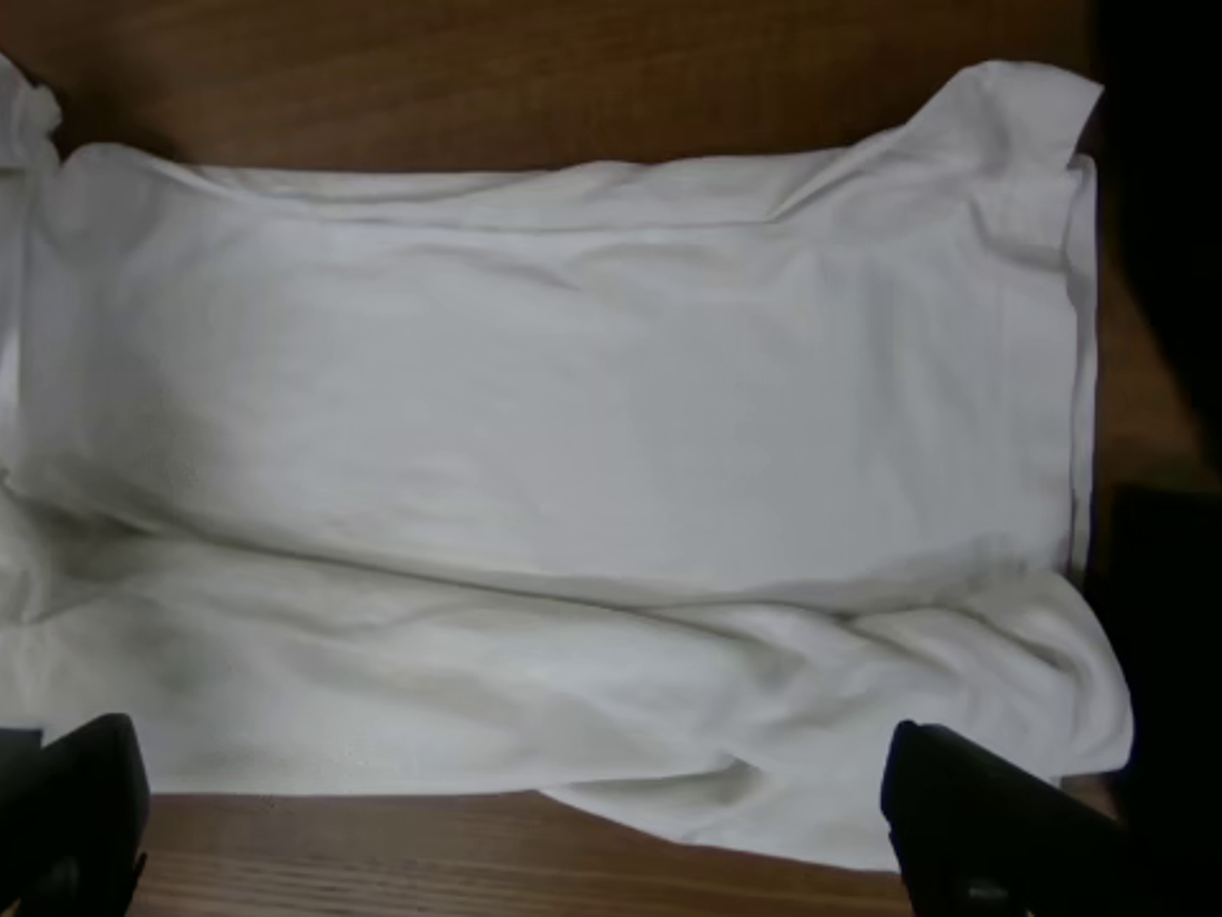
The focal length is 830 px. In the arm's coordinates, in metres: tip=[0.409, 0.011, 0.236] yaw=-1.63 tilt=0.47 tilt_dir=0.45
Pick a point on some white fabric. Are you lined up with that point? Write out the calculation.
White fabric: pixel (225, 431)
Spot straight below the gripper: (683, 530)
Error right in the image ≈ -0.215 m
Error up in the image ≈ 0.040 m
Image right, in the arm's axes = (cos(yaw), sin(yaw)) = (cos(-1.63), sin(-1.63)) = (-0.059, -0.998)
Image up, in the arm's axes = (-sin(yaw), cos(yaw)) = (0.998, -0.059)
Move = error right × image right + error up × image up = -0.215 × (-0.059, -0.998) + 0.040 × (0.998, -0.059) = (0.053, 0.212) m
Goal = tip + move = (0.409, 0.011) + (0.053, 0.212) = (0.462, 0.223) m
Distance to move = √(0.053² + 0.212²) = 0.219 m
Lined up (within 0.02 m)? 0.219 ≥ 0.02, so no
